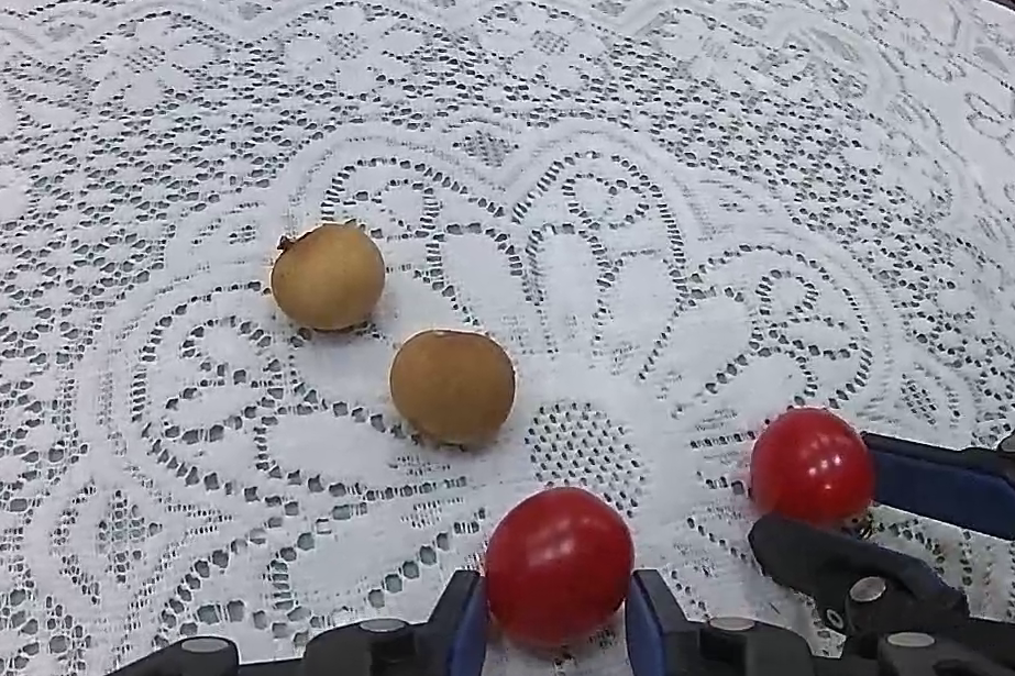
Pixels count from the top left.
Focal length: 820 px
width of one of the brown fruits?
~2.8 centimeters.

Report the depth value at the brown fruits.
~18.7 centimeters.

